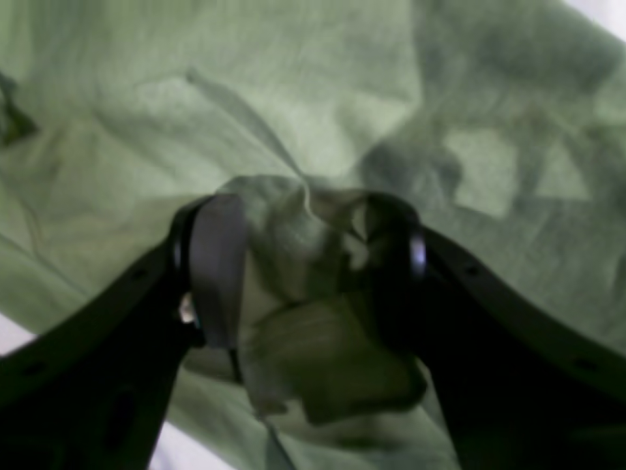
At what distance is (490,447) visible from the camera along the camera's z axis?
0.226ft

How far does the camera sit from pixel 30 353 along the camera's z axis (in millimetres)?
57

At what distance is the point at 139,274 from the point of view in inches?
3.25

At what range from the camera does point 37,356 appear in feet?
0.18

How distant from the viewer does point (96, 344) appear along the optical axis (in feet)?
0.20

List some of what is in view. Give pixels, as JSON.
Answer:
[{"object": "T-shirt", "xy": [275, 98]}]

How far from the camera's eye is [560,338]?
6.0 cm

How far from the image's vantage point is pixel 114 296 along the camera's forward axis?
0.07 meters
